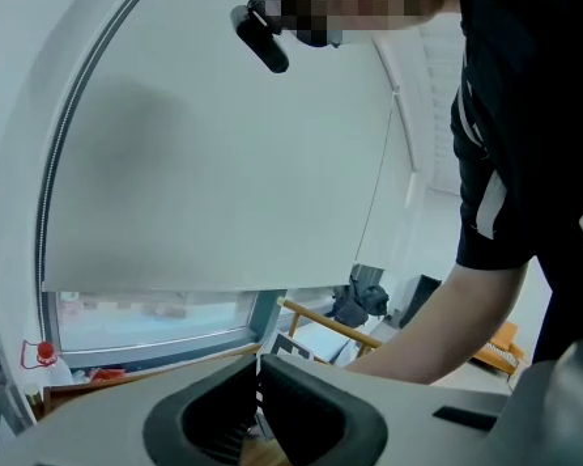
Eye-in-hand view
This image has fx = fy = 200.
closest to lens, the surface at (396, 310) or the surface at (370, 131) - the surface at (370, 131)
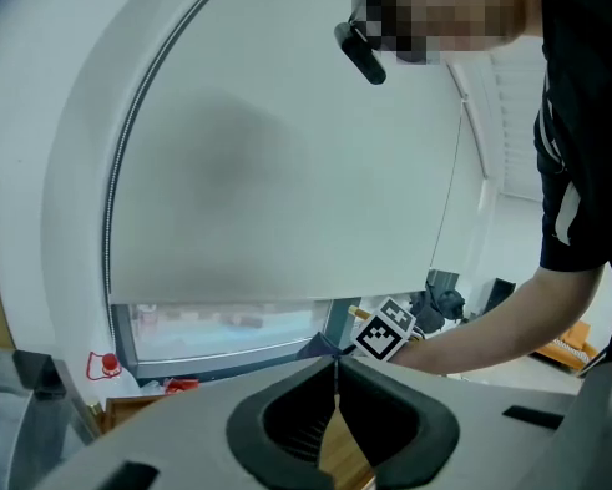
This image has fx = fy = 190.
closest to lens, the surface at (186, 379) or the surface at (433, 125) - the surface at (186, 379)
